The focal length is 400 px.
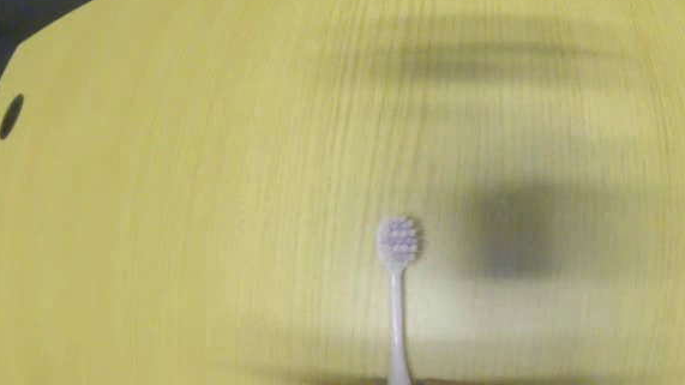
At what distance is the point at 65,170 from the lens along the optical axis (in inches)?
7.60

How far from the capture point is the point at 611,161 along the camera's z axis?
110 millimetres

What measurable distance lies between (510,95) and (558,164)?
0.03 m

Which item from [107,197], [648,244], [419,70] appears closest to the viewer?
[648,244]

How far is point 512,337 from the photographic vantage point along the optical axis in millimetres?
110

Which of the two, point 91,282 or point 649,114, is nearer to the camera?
point 649,114

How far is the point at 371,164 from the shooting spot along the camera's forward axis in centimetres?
13.4

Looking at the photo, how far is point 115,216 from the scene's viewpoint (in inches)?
6.65

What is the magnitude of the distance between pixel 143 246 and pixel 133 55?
12.6 centimetres

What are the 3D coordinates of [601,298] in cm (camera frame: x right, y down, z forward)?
(8.3, 3.5, 10.3)

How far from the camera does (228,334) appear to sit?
0.458ft

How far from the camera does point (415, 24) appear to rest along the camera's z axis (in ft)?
0.47

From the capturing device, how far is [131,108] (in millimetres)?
180

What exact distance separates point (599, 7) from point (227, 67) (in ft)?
0.53

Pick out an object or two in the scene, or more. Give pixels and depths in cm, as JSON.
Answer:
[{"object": "wooden desktop", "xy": [206, 186], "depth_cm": 15.3}, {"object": "white toothbrush", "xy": [398, 319], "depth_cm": 12.3}]

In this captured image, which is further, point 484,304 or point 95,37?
point 95,37

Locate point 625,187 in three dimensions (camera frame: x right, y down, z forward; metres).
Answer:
(0.092, -0.006, 0.107)

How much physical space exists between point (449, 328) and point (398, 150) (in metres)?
0.07
